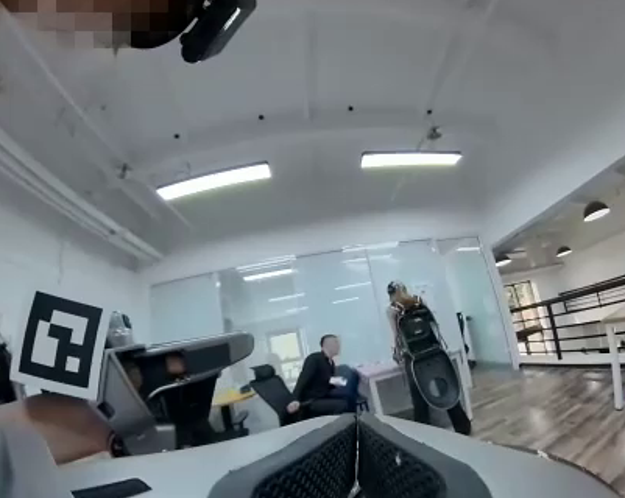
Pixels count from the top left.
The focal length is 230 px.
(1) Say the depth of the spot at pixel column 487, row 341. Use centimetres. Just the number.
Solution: 305.1
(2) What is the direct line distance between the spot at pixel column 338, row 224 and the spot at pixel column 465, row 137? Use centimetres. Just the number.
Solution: 224.9
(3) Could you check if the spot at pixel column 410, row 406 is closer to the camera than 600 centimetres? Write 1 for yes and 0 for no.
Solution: 1
